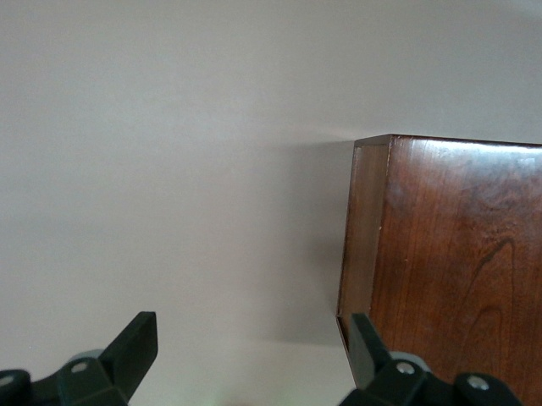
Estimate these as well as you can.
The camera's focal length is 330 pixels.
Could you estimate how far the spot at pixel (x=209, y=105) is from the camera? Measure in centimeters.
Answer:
59.4 cm.
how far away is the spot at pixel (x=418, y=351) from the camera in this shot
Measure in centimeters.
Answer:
42.4 cm.
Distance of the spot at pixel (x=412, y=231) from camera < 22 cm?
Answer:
No.
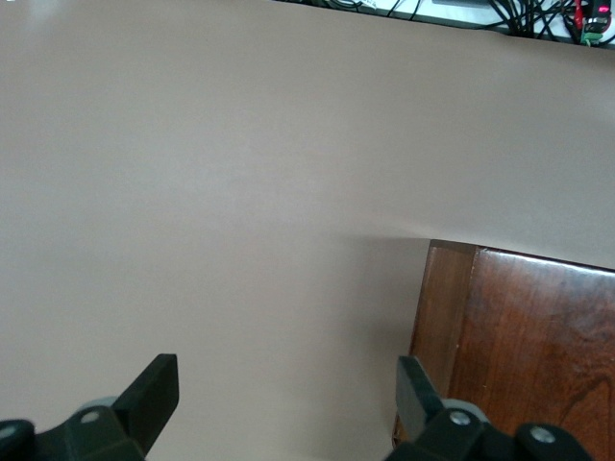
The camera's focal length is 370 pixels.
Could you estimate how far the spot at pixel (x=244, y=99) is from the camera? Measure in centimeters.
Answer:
63.9 cm.
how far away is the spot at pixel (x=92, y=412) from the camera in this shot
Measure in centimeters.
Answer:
10.8 cm.
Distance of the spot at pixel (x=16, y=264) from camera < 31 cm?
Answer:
No.
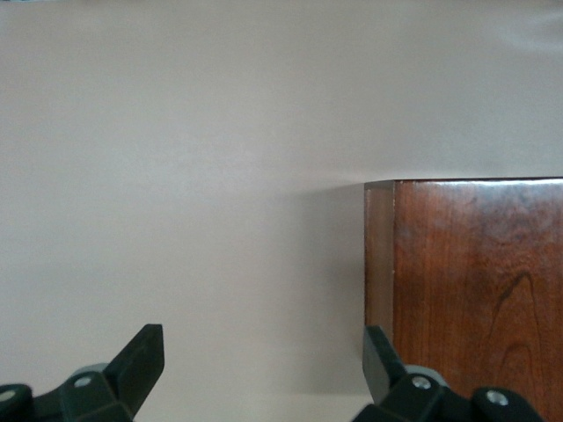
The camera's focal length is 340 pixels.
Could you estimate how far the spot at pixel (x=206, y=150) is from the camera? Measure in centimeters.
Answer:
63.9 cm.
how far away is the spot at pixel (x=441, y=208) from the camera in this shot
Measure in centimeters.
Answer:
41.0 cm.
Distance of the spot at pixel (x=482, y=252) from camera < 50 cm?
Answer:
Yes.
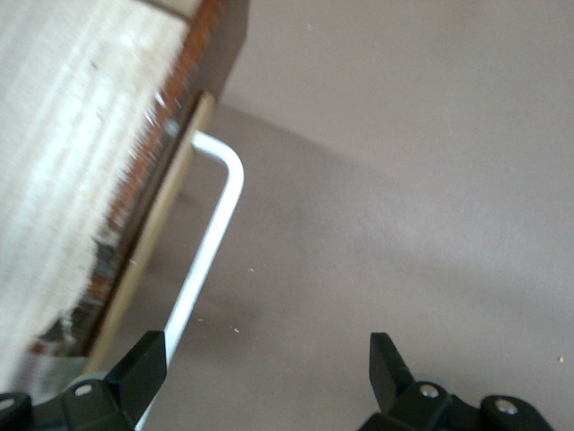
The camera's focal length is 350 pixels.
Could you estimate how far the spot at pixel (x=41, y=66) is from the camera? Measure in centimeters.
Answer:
19.2 cm.
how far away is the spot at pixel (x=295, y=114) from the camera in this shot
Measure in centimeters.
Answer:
32.9 cm.
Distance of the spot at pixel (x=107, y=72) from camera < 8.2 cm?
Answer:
No.
